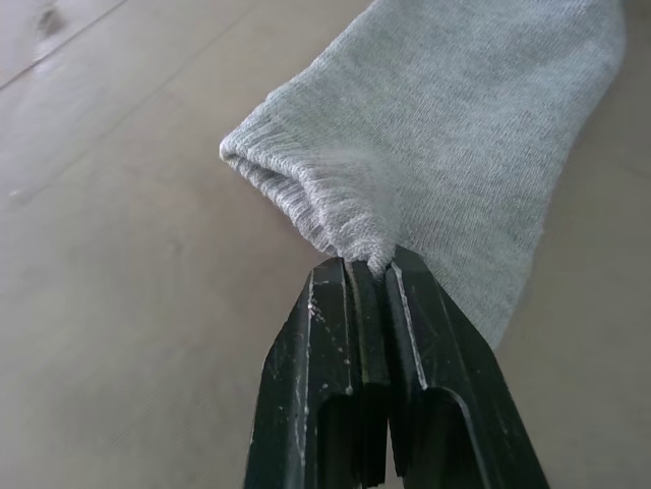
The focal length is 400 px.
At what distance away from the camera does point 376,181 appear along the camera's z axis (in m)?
0.109

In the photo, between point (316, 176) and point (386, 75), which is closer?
point (316, 176)

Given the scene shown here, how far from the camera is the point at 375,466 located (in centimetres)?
6.6

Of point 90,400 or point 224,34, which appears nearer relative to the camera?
point 90,400

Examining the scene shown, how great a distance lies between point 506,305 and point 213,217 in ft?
0.270

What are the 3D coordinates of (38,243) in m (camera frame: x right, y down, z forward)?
(-0.081, 0.001, 0.112)

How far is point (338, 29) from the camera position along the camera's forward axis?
138mm

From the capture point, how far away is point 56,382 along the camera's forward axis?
0.320 feet

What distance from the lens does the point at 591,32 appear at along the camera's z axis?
14.3cm

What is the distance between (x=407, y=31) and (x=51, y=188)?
5.16 inches

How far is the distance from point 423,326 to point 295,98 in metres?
0.086

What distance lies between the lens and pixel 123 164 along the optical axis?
0.403ft

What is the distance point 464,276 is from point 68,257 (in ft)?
0.354

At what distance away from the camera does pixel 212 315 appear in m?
0.102

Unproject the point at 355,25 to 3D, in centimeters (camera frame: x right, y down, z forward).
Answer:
(1.0, -7.6, 14.1)

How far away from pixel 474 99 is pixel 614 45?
5.7 centimetres

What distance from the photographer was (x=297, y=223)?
0.107 metres

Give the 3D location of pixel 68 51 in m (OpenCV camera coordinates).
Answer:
(-0.095, -0.070, 0.146)

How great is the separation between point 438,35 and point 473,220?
8.1 centimetres

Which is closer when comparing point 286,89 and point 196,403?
point 196,403

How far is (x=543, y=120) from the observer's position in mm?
126
